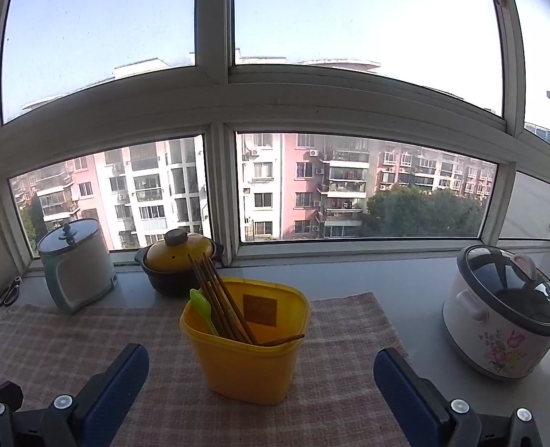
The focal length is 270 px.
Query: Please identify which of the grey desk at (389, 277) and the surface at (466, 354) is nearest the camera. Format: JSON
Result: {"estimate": "surface at (466, 354)"}
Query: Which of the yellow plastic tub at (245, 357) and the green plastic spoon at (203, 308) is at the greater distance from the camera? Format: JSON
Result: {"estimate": "green plastic spoon"}
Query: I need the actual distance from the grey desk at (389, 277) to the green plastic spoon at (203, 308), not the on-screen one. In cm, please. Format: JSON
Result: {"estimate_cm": 47.5}
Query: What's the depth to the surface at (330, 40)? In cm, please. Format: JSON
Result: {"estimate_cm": 53.0}
